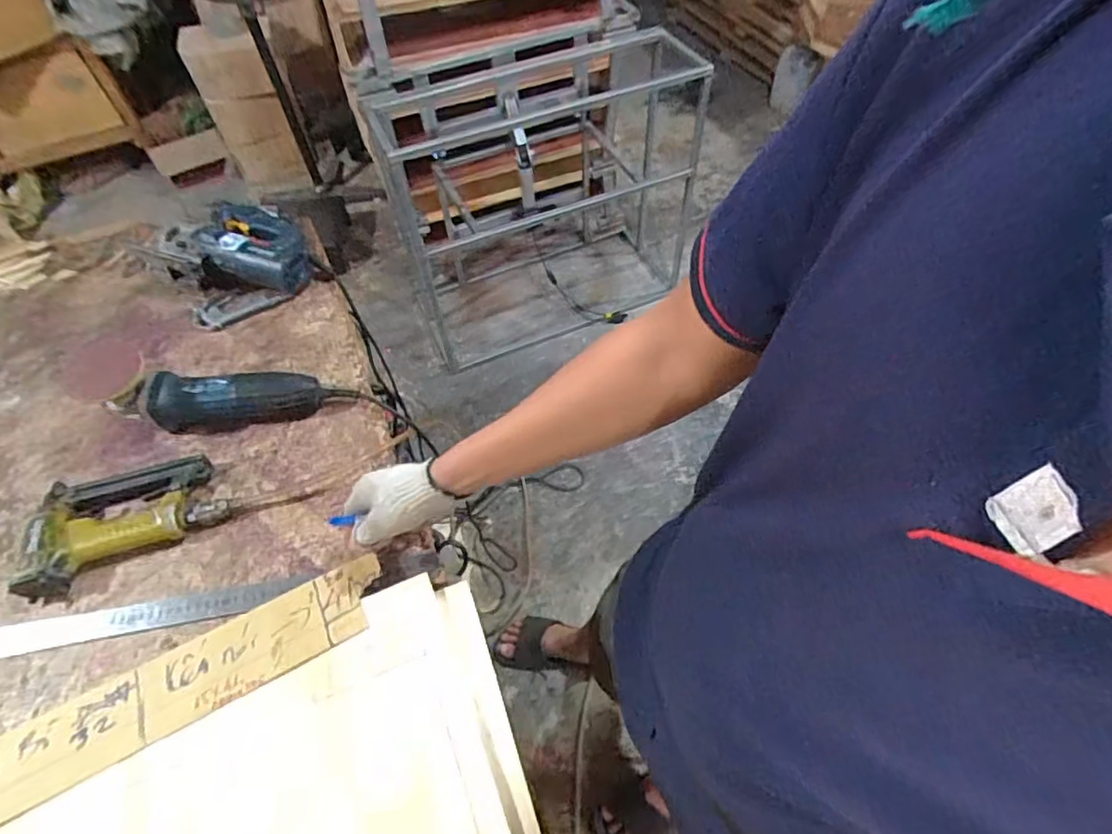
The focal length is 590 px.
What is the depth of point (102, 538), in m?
0.657
